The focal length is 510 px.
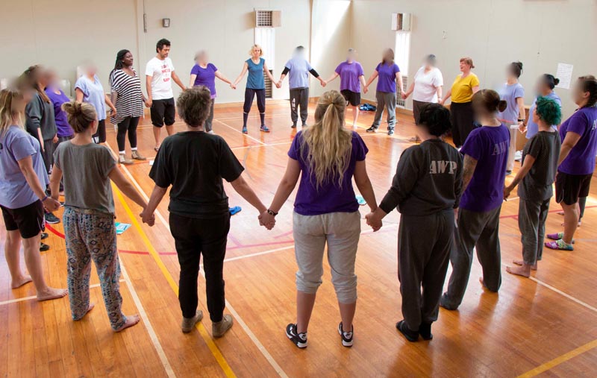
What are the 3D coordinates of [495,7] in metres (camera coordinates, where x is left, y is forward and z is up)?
(-3.97, 10.31, 3.67)

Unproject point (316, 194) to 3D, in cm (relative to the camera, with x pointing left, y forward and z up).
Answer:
(-11, 308, -4)

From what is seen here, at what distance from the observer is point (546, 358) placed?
3461 mm

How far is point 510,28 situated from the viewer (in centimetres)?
1005

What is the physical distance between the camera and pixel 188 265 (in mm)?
3361

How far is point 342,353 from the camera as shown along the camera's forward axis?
347cm

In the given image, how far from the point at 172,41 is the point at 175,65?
1.91 feet

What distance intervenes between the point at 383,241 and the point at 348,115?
8.04 meters

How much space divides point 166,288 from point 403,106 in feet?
33.9

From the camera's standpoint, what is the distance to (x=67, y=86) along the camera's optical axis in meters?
11.4

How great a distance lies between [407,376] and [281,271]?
174cm

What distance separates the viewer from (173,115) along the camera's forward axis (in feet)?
28.6

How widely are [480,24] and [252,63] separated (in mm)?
4839

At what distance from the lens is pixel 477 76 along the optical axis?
10789 millimetres

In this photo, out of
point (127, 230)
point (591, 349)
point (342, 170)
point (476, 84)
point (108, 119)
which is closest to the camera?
point (342, 170)

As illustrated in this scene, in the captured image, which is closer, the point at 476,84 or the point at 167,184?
the point at 167,184

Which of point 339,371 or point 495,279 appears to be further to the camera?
point 495,279

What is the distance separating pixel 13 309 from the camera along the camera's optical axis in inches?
156

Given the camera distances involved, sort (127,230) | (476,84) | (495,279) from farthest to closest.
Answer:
(476,84), (127,230), (495,279)

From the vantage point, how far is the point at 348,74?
1081cm

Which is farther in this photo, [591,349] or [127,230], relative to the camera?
[127,230]

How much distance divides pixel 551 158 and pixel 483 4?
749 cm

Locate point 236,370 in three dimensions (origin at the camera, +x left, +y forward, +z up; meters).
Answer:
(0.39, 3.27, -1.16)
